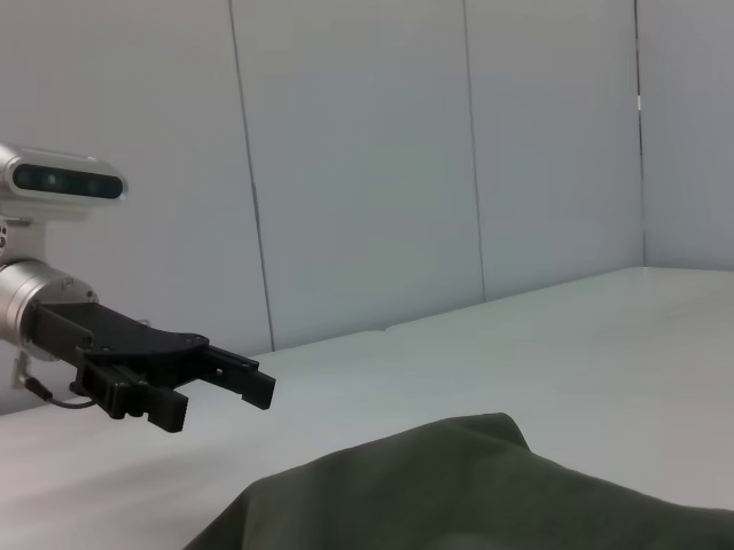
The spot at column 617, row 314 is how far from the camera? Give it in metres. Estimated at 0.966 metres.
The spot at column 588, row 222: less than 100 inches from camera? Yes.
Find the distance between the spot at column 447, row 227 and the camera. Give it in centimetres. It's roughly 110.9 centimetres from the lens.
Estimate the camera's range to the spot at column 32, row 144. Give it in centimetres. 79.0 centimetres or so.
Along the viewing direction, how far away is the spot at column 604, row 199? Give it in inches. It's 50.6 inches away.
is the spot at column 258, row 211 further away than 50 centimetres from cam Yes.
